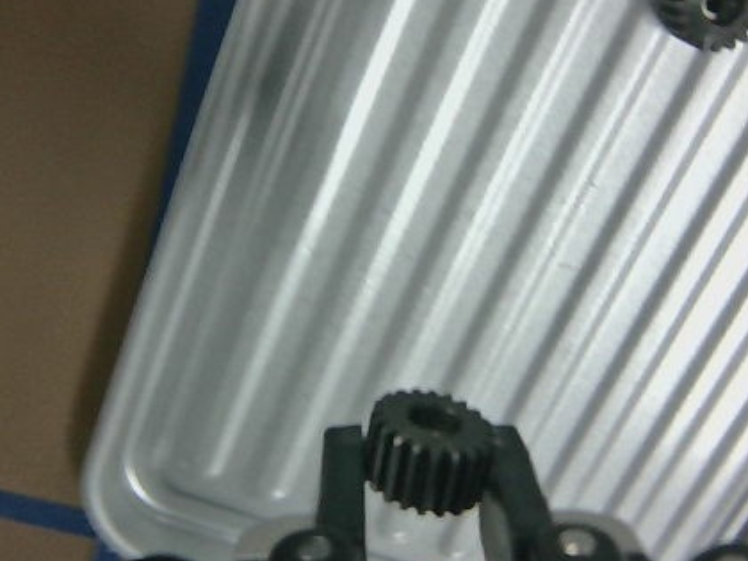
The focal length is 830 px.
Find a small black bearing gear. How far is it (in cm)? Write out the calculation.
Location: (430, 446)
Edge pixels: (366, 438), (489, 466)
Size in pixels = √((489 - 366)² + (466 - 438)²) = 126 px
True size ≈ 2.1 cm
Depth = focal length × true size / size in pixels = 830 × 2.1 / 126 = 13.8 cm
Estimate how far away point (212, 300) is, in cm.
21.6
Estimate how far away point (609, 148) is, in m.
0.203
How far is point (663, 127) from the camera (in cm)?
20.1
